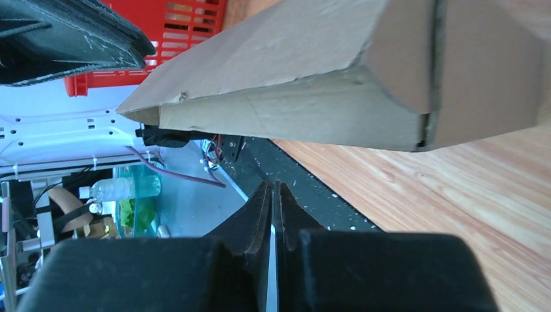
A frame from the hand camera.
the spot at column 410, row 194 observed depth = 274 mm.
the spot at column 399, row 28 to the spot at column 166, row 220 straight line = 915 mm.
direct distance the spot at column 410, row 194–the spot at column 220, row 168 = 376 mm.
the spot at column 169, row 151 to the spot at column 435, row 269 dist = 811 mm.
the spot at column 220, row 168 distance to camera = 562 mm.
